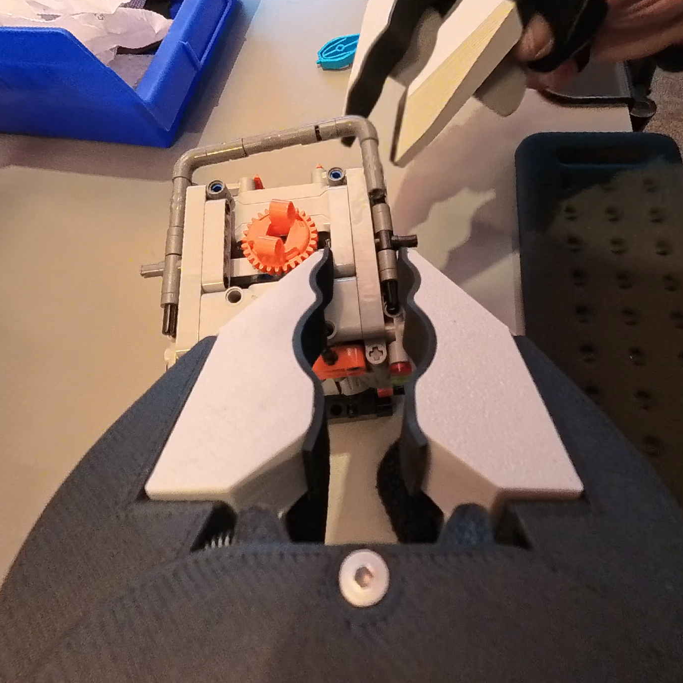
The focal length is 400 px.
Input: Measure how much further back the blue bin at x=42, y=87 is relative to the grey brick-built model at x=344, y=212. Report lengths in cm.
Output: 11.3 cm
